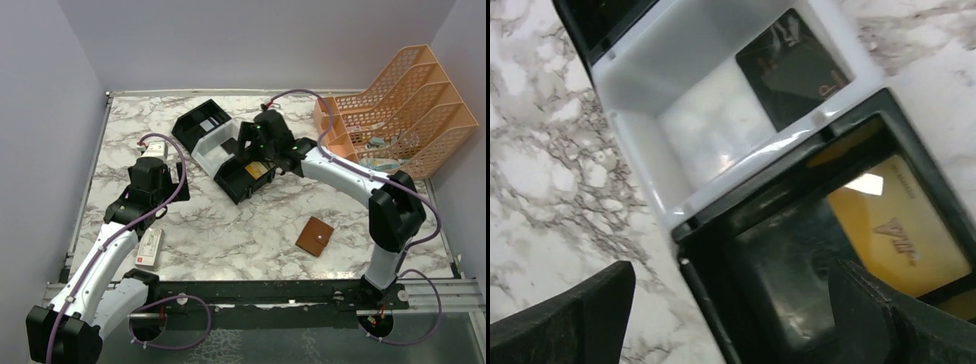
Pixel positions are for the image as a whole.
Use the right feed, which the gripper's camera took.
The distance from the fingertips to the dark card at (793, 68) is 17.9 centimeters.
